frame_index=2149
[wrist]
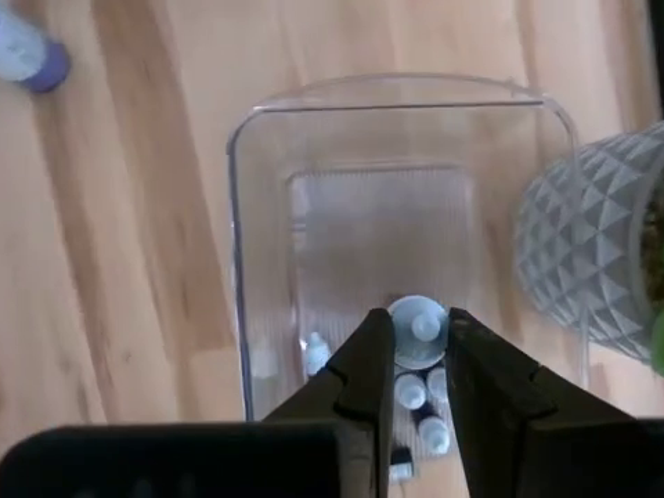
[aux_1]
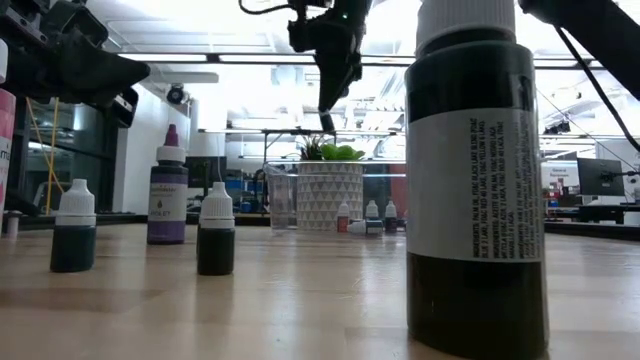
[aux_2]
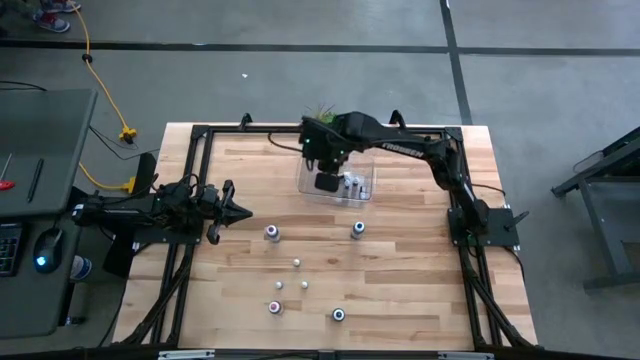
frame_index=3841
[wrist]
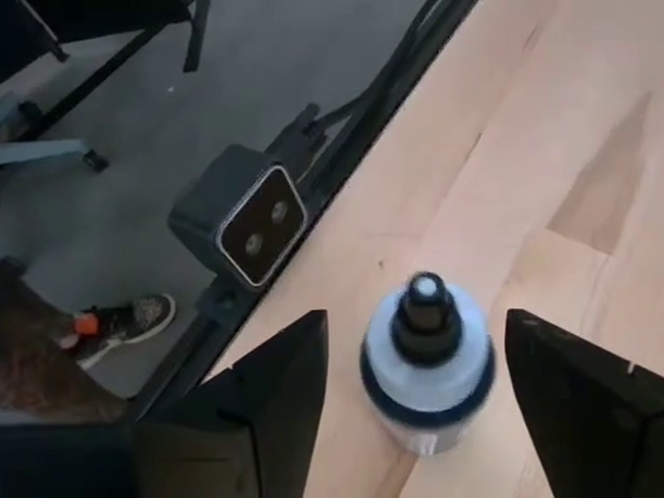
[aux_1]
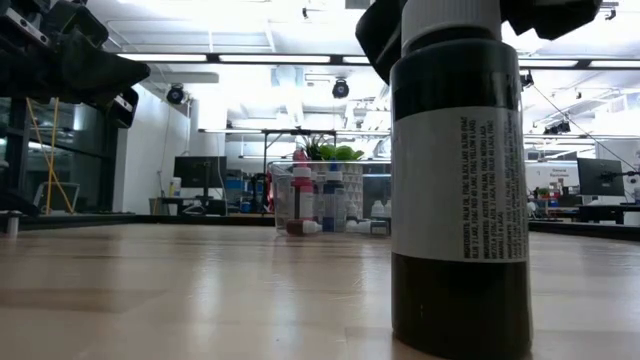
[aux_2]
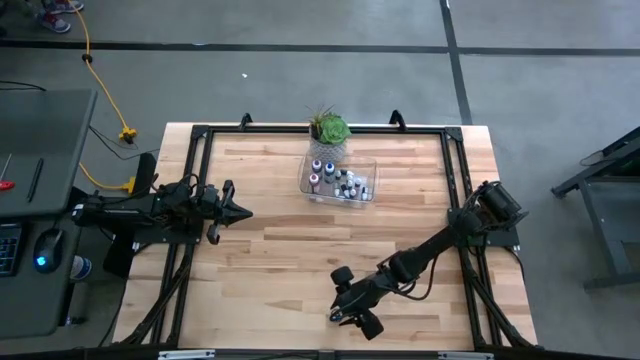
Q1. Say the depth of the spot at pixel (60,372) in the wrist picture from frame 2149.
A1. That's 29.4 centimeters.

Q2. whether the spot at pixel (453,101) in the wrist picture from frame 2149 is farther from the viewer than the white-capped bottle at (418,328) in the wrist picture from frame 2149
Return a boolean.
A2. true

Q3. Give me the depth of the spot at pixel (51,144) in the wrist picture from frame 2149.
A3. Close to 28.6 centimeters.

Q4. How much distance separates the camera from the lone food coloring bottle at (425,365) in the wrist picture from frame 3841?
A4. Approximately 8.9 centimeters.

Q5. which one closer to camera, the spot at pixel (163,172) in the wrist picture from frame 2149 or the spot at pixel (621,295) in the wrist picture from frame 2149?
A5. The spot at pixel (621,295) in the wrist picture from frame 2149.

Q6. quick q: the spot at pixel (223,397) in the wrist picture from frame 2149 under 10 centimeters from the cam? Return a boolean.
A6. false

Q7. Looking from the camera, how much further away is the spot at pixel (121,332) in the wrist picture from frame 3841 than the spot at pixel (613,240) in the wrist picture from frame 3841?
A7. By about 89.3 centimeters.

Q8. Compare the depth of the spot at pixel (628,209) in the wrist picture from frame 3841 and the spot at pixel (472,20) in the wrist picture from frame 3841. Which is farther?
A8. I'd go with the spot at pixel (472,20) in the wrist picture from frame 3841.

